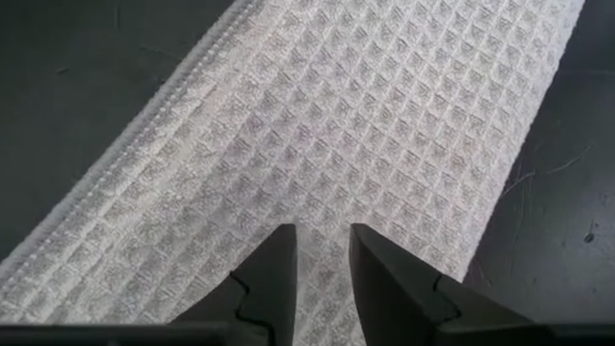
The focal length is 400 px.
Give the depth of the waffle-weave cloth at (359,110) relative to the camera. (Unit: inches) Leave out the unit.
4.8
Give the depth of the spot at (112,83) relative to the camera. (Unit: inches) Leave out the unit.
4.2
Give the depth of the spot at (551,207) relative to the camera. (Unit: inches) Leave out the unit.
6.0
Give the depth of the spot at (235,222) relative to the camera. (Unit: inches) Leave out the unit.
4.3
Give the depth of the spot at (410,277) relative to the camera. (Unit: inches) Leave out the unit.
2.9
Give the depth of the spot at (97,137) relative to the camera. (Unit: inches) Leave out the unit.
4.1
